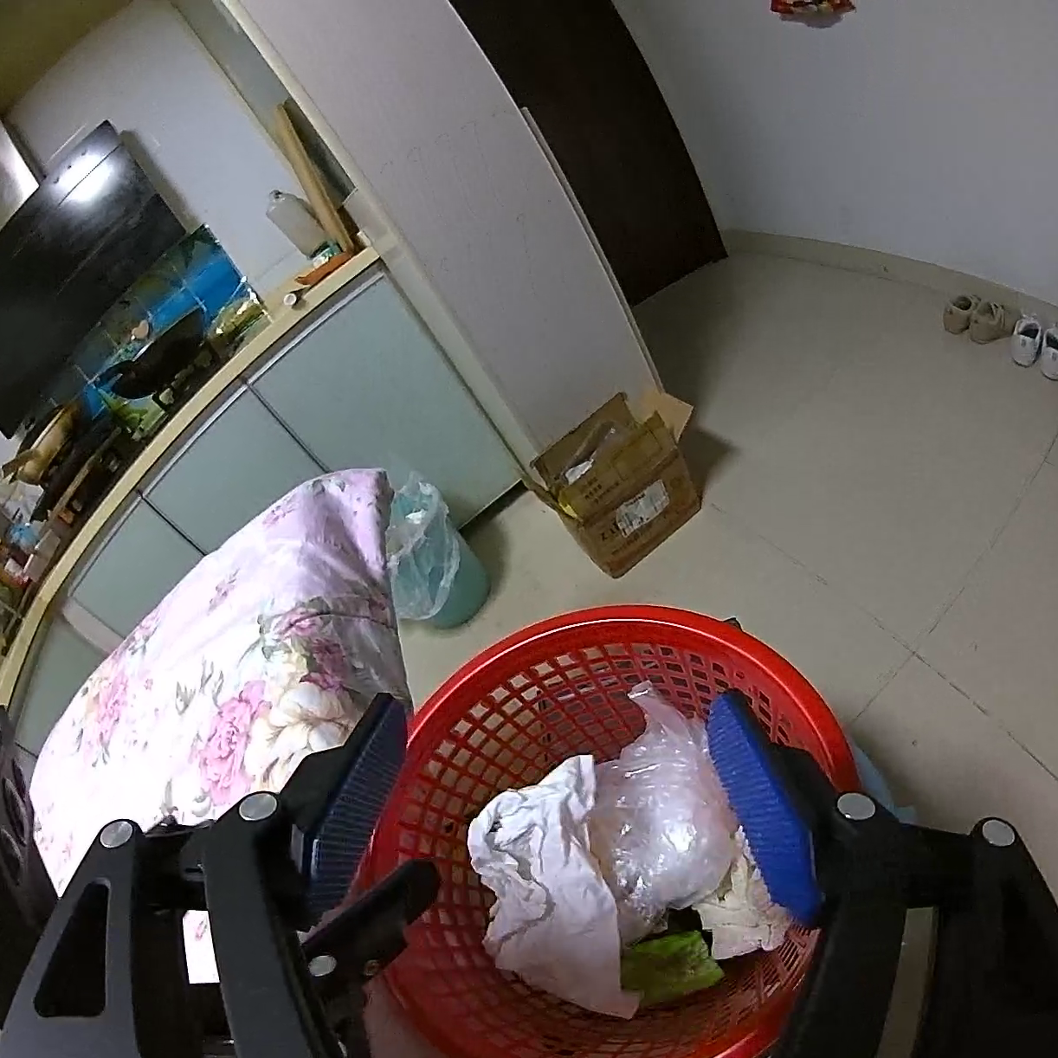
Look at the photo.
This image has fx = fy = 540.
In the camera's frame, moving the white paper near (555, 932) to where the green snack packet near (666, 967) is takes 0.053 metres to the right, 0.030 metres down and 0.003 metres forward.
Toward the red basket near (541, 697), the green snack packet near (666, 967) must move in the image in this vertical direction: up.
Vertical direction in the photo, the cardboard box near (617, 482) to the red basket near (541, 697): down.
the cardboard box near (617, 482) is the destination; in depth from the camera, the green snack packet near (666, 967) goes farther
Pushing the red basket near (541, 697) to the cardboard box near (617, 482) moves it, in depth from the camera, farther
